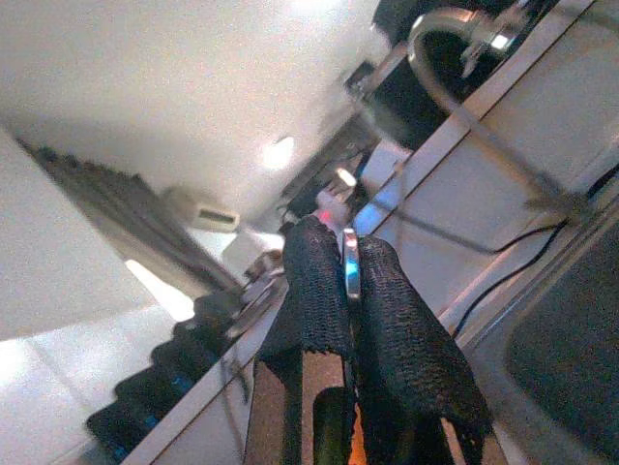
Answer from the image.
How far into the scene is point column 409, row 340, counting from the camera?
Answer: 6.3cm
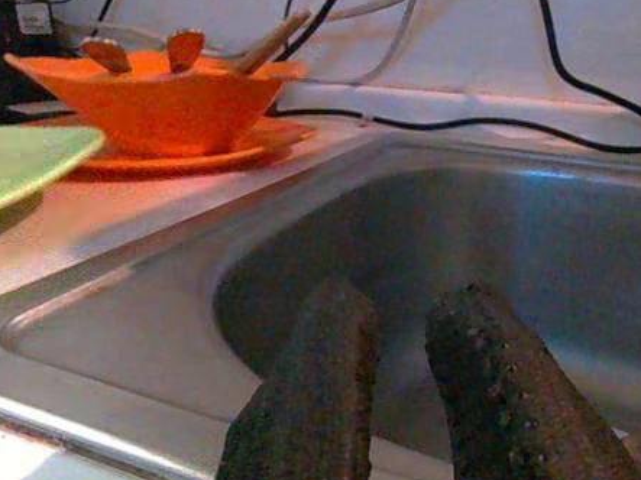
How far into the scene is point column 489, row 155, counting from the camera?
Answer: 47.0cm
